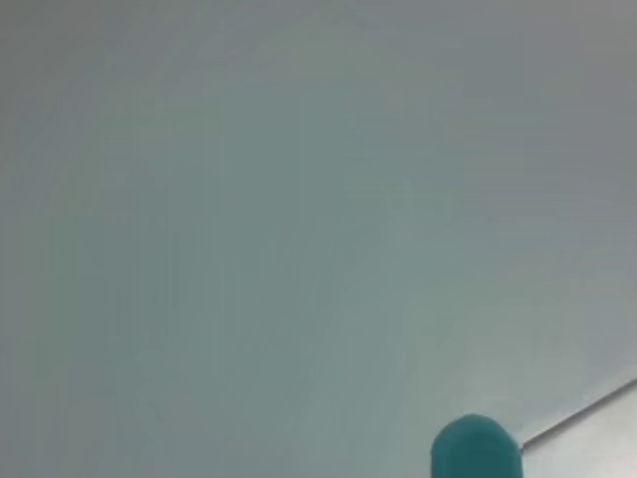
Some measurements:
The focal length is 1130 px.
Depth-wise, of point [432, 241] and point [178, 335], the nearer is point [178, 335].
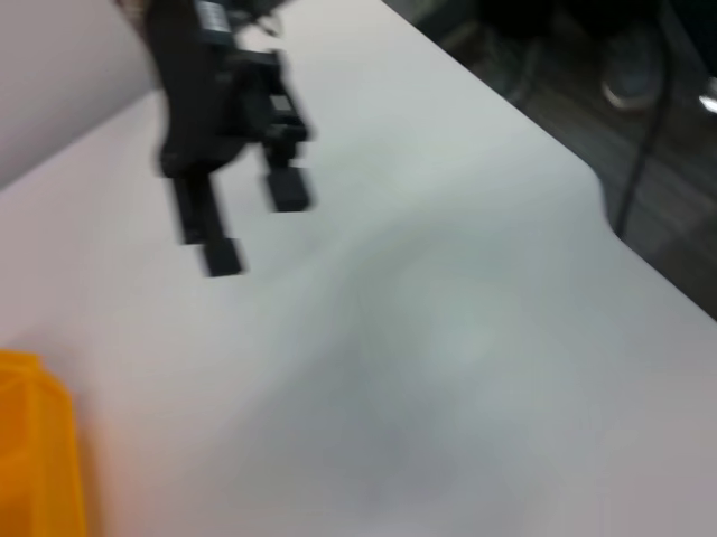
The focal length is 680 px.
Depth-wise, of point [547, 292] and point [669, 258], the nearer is point [547, 292].
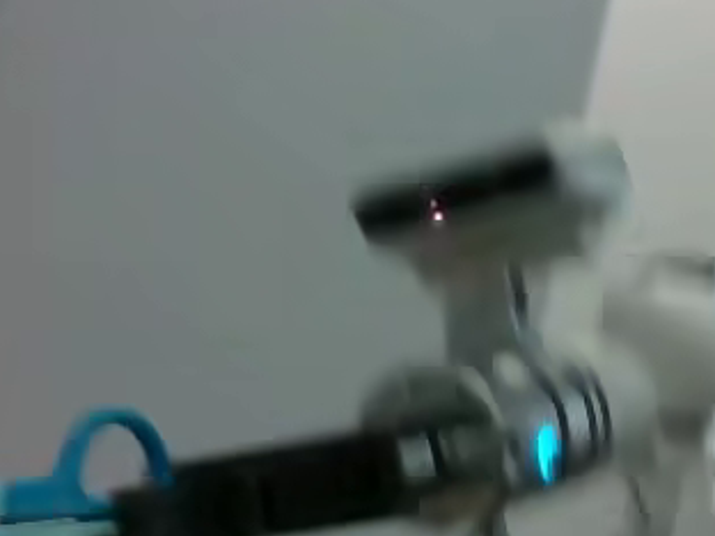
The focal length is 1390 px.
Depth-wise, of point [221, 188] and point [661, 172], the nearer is point [221, 188].
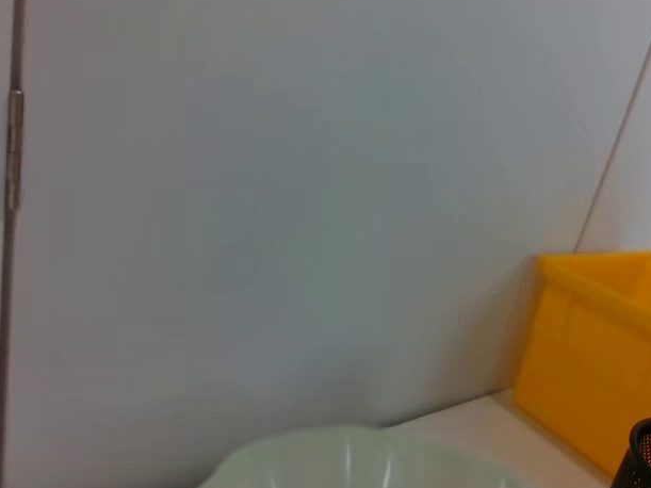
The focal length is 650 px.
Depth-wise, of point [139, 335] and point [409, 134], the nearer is point [139, 335].
